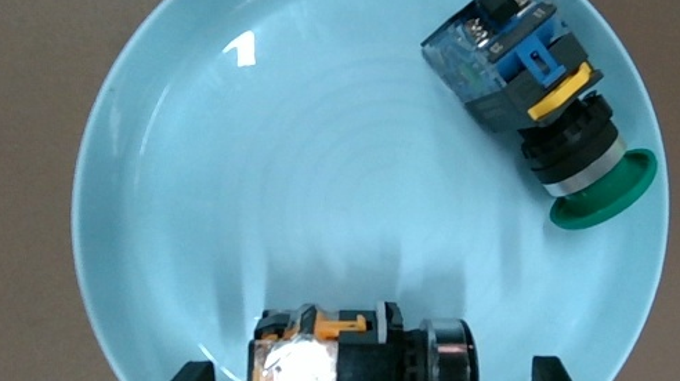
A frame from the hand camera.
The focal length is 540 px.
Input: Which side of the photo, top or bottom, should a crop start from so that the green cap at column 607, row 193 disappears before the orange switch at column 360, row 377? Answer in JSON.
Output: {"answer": "top"}
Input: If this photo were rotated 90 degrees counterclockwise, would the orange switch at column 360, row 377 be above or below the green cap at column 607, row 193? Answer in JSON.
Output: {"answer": "below"}
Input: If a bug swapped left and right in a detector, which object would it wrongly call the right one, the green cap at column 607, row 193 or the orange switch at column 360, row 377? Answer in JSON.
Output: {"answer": "the orange switch"}
